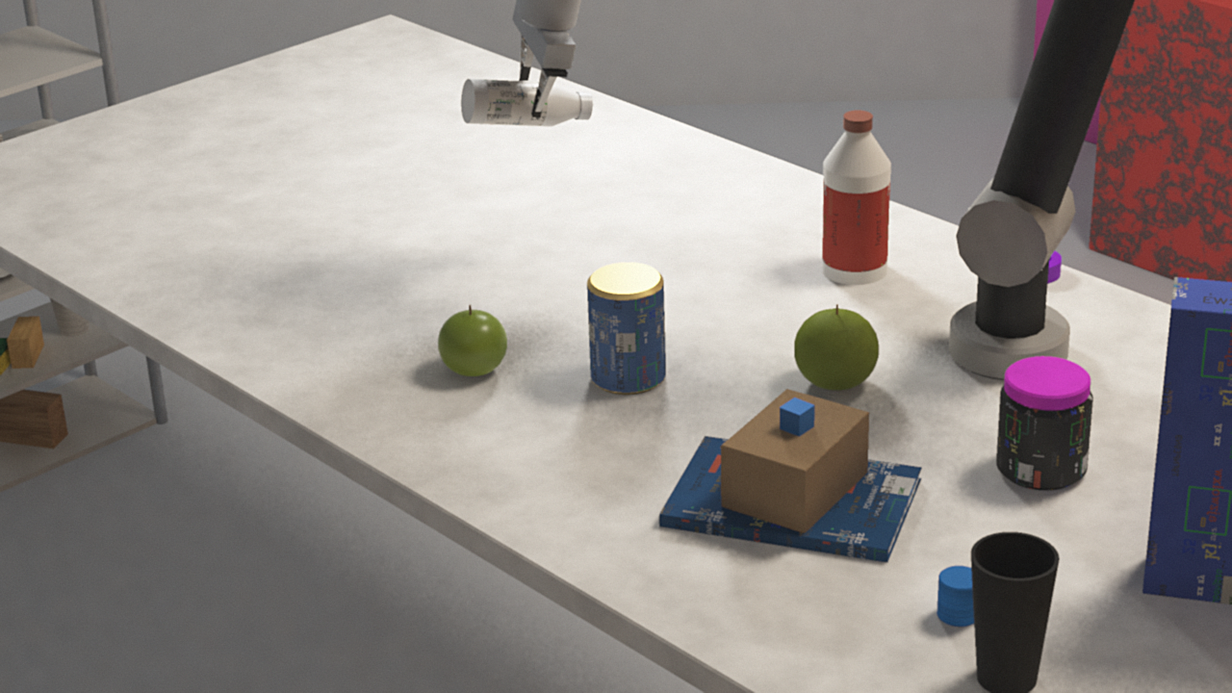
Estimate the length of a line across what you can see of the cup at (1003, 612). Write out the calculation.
True size ~ 5.7 cm
Edges: (973, 612), (1049, 612)
Apparent size = 1049 - 973 = 76 px
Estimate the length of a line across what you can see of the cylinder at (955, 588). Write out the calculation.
True size ~ 4.8 cm
Edges: (955, 566), (955, 626)
Apparent size = 626 - 566 = 60 px
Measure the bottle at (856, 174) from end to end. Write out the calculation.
True size ~ 18.5 cm
Edges: (855, 284), (857, 111)
Apparent size = sqrt((857 - 855)**2 + (284 - 111)**2) = 173 px
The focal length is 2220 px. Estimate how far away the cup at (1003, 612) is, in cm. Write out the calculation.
Distance = focal length * true size / apparent size = 2220 * 5.7 / 76 = 166.5 cm
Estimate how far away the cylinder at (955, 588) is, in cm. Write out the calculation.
Distance = focal length * true size / apparent size = 2220 * 4.8 / 60 = 177.6 cm
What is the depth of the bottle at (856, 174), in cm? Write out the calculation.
Distance = focal length * true size / apparent size = 2220 * 18.5 / 173 = 237.4 cm
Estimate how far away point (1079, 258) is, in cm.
404.2
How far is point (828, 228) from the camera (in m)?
2.317
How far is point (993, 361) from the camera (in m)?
2.131
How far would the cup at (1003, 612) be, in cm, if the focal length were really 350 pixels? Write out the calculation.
Distance = focal length * true size / apparent size = 350 * 5.7 / 76 = 26.2 cm
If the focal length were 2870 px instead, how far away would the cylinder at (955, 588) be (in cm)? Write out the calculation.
Distance = focal length * true size / apparent size = 2870 * 4.8 / 60 = 229.6 cm
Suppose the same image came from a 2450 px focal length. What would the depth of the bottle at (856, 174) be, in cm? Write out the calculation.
Distance = focal length * true size / apparent size = 2450 * 18.5 / 173 = 262.0 cm
